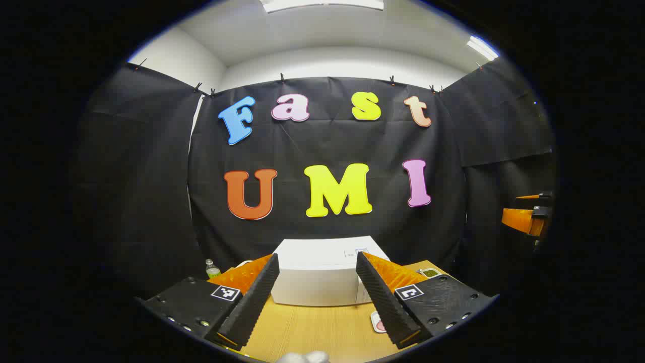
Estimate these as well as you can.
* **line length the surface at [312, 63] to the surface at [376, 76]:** 461 millimetres
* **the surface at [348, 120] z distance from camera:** 797 millimetres
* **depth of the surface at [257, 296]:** 74 millimetres
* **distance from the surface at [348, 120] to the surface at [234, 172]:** 682 millimetres
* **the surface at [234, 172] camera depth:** 750 millimetres
